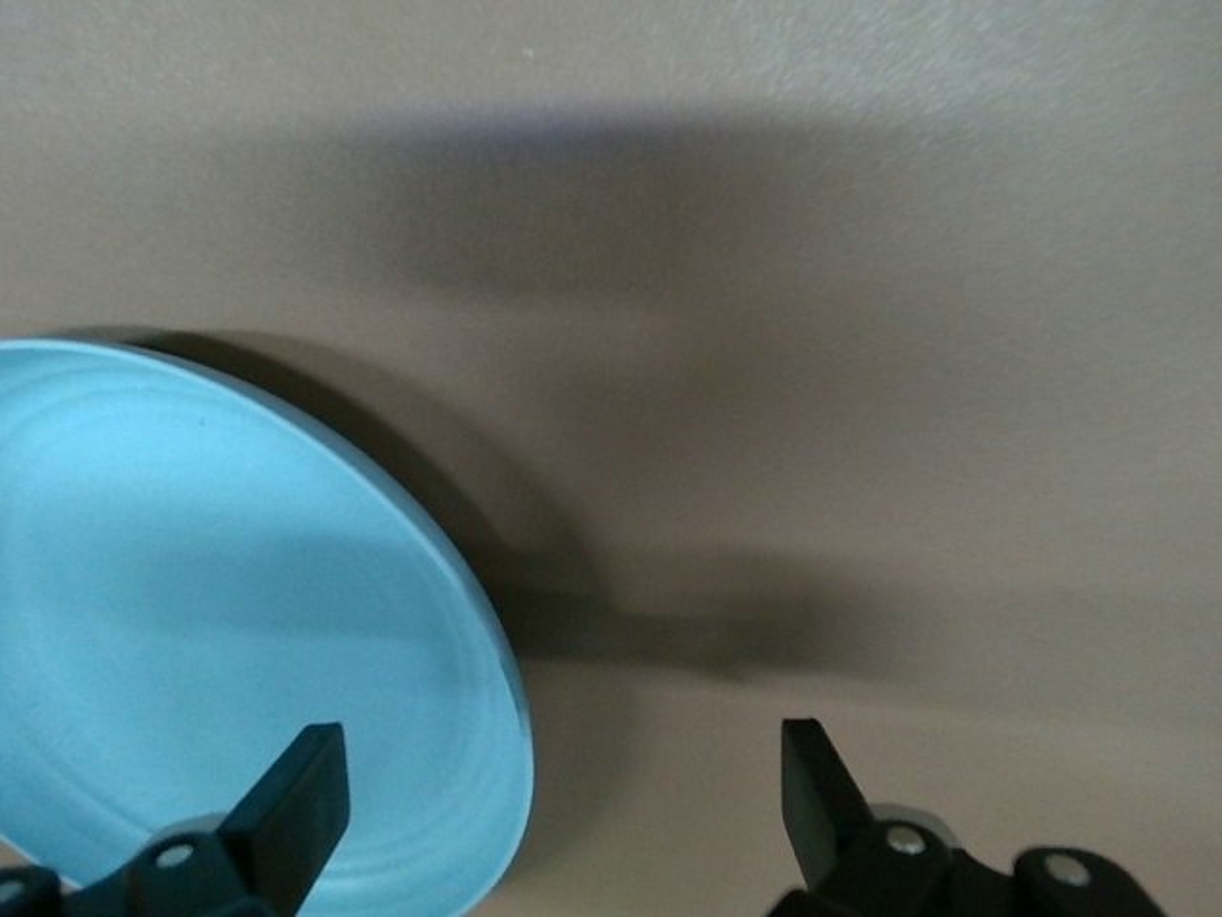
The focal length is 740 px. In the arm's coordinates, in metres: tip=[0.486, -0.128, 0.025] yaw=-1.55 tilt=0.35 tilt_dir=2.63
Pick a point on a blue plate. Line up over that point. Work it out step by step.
Blue plate: pixel (210, 610)
Where the gripper would land: (594, 644)
Offset right in the image ≈ -0.108 m
Offset up in the image ≈ 0.000 m
Image right, in the arm's axes = (cos(yaw), sin(yaw)) = (cos(-1.55), sin(-1.55)) = (0.021, -1.000)
Image up, in the arm's axes = (-sin(yaw), cos(yaw)) = (1.000, 0.021)
Move = offset right × image right + offset up × image up = -0.108 × (0.021, -1.000) + 0.000 × (1.000, 0.021) = (-0.002, 0.108) m
Goal = tip + move = (0.486, -0.128) + (-0.002, 0.108) = (0.484, -0.020) m
Distance to move = √((-0.002)² + 0.108²) = 0.108 m
Lined up already (within 0.02 m)? 0.108 ≥ 0.02, so no
